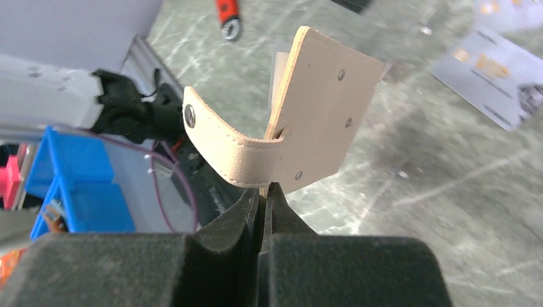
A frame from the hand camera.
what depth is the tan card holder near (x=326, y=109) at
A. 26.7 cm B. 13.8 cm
B
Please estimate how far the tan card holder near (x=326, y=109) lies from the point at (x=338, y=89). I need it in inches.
0.5 in
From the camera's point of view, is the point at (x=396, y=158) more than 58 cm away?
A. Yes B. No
B
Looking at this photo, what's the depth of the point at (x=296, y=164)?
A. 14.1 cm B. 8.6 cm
A
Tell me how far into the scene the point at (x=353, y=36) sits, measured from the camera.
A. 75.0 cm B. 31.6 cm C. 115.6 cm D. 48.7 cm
B
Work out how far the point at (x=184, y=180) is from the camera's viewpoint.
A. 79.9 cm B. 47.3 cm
B
